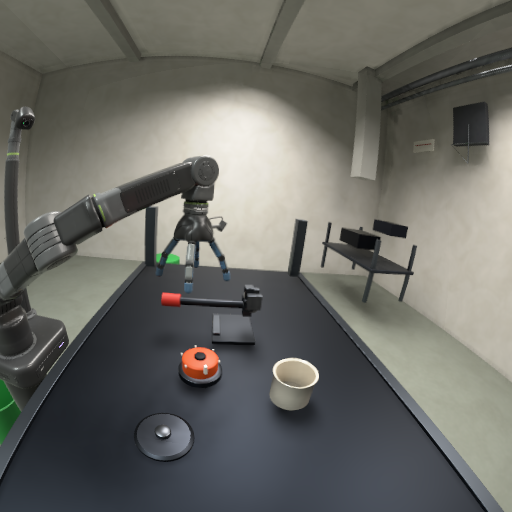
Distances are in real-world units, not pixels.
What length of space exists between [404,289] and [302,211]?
7.138ft

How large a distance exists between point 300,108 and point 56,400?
4.436 metres

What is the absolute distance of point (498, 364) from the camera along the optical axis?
155.3cm

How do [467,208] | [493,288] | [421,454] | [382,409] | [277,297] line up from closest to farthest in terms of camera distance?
[421,454] → [382,409] → [277,297] → [493,288] → [467,208]

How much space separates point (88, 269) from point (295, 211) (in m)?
3.482

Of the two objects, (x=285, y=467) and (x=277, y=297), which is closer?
(x=285, y=467)

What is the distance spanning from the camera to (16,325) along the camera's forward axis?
0.424 meters

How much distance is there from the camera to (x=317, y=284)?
3.825 m

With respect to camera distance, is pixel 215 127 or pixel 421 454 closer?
pixel 421 454

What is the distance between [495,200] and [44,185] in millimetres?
6815

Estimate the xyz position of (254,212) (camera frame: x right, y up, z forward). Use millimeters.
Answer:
(-24, 708, 3960)

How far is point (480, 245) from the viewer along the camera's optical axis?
205.8 centimetres

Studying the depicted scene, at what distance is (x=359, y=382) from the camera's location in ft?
2.012

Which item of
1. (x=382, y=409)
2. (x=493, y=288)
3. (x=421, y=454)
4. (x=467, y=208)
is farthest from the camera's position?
(x=467, y=208)

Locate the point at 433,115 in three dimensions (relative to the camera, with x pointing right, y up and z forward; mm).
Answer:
(2716, 2150, 2636)

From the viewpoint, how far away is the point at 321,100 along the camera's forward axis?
3571mm

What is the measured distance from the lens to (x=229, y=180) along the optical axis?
148.10 inches

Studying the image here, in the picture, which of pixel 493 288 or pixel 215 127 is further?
pixel 215 127

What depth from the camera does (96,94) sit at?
9.721ft

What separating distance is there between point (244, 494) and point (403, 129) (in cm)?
483.9

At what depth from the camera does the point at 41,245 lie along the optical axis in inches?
12.98

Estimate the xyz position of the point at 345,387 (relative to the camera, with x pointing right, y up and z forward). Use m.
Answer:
(0.252, -0.371, 0.594)

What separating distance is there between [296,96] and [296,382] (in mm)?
4235
